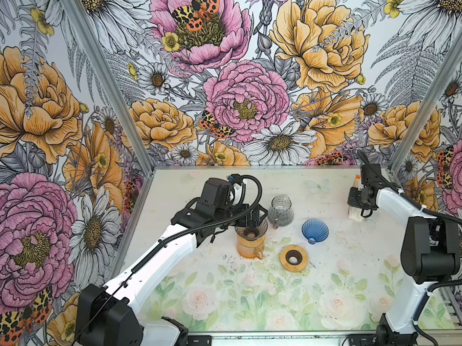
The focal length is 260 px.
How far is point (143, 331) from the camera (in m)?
0.46
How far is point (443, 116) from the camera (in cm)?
94.8
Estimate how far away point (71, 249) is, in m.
0.77
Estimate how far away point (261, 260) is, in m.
0.92
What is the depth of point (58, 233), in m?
0.71
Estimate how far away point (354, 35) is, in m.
0.84
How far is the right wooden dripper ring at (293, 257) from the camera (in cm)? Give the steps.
Actual size ≈ 10.0 cm
Opposite edges: (283, 247), (303, 267)
Size in pixels = sqrt((303 - 283)^2 + (267 - 247)^2) = 28 px
Depth = focal length * actual size / size in pixels = 260 * 10.0 / 28 = 92.9 cm
